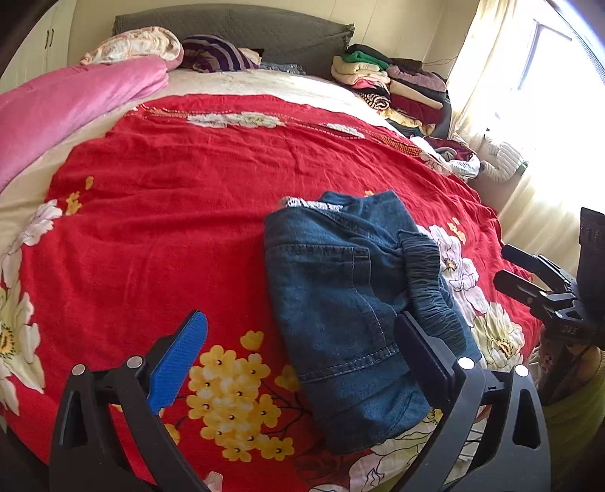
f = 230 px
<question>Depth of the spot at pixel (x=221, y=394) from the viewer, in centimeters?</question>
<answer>12.6 centimeters</answer>
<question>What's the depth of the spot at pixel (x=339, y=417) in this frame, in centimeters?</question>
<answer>10.9 centimeters</answer>
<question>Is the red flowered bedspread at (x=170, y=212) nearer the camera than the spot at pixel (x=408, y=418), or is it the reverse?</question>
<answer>the spot at pixel (x=408, y=418)</answer>
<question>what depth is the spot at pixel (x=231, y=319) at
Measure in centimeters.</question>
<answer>16.0 centimeters</answer>
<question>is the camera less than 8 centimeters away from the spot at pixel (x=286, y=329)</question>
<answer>no</answer>
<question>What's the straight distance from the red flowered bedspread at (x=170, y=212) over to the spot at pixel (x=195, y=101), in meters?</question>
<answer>0.442 meters</answer>
